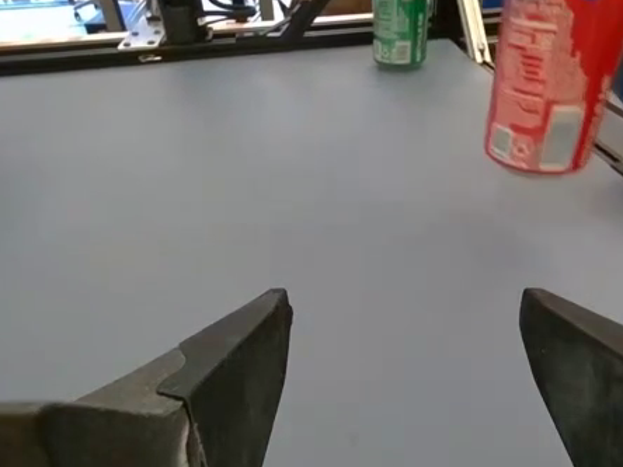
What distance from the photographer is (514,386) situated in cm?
20.4

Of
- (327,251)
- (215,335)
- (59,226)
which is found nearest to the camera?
(215,335)

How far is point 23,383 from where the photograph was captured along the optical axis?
0.229 m

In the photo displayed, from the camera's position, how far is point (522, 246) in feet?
0.937

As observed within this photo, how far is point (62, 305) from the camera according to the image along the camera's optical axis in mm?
273

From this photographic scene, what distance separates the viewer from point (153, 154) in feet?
1.383

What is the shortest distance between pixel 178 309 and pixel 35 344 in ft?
0.233

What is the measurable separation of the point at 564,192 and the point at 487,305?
145mm

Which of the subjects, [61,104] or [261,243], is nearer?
[261,243]

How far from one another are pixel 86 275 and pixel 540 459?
26.7 centimetres

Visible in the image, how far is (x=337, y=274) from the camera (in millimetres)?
278

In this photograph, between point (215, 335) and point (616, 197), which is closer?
point (215, 335)

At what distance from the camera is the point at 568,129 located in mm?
250

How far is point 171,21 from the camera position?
607 millimetres

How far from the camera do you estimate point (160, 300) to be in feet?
0.886

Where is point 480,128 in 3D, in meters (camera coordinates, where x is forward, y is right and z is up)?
(0.423, 0.164, 0.102)

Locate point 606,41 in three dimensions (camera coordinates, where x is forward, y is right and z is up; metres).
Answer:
(0.221, 0.155, 0.101)

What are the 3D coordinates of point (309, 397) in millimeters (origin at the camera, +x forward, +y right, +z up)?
(210, 0, -76)

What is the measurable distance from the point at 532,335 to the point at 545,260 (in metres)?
0.204

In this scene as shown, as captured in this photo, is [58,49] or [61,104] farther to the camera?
[58,49]

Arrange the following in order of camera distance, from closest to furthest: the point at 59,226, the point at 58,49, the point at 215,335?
the point at 215,335 < the point at 59,226 < the point at 58,49

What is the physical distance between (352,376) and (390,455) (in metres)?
0.042

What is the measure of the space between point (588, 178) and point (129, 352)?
1.131 ft
